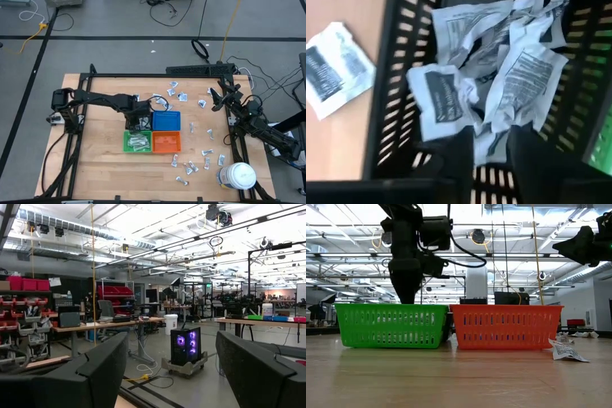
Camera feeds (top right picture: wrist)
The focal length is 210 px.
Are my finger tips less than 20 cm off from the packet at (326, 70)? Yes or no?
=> yes
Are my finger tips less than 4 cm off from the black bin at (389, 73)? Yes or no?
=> no
